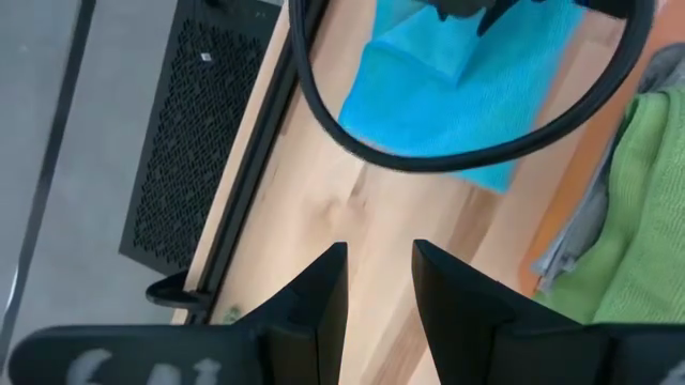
Of point column 291, row 131 and point column 86, row 162, which is a longer way from the camera? Use a full sentence.

Of point column 291, row 131 and point column 86, row 162, the one with the larger depth is point column 86, row 162.

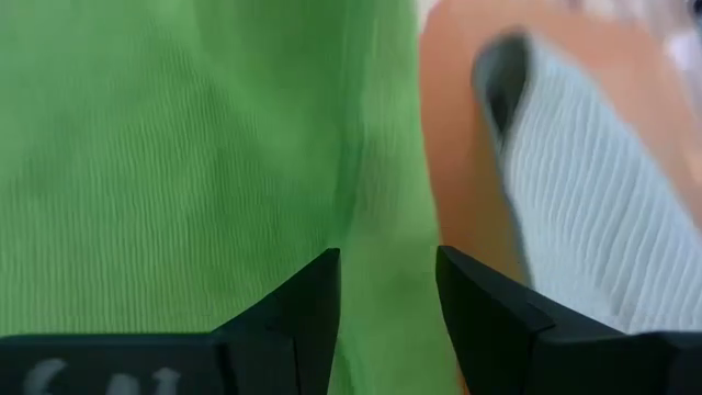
Of point column 637, row 302 and point column 70, row 56, which is a longer way from the camera? Use a full sentence.

Of point column 637, row 302 and point column 70, row 56, the one with the larger depth is point column 637, row 302.

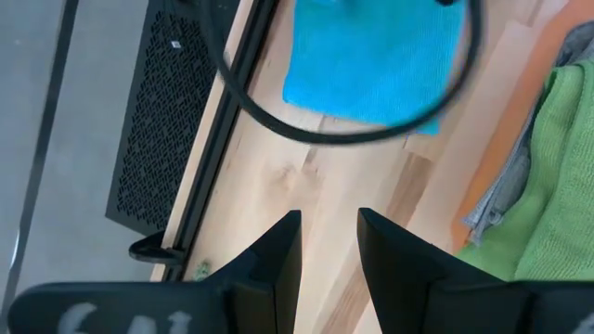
Of point column 558, row 171 and point column 15, row 251, which is a longer way from the camera? Use a full sentence.

Of point column 558, row 171 and point column 15, row 251, the one with the larger depth is point column 15, row 251.

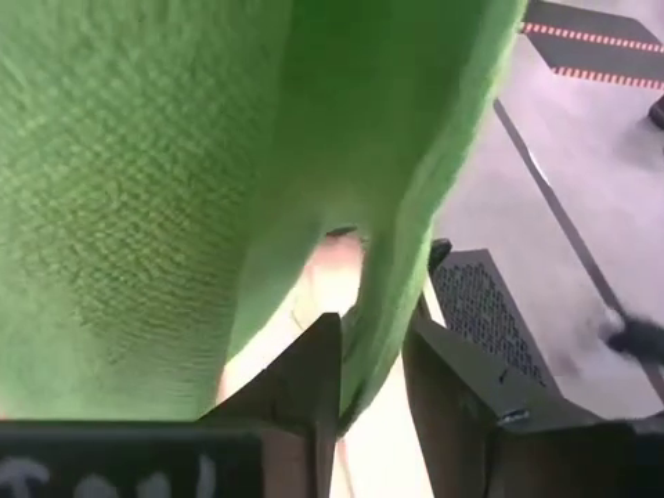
Of point column 587, row 385 and point column 619, row 285, which is a longer way from the camera? Use a full sentence.

Of point column 587, row 385 and point column 619, row 285, the one with the larger depth is point column 619, row 285.

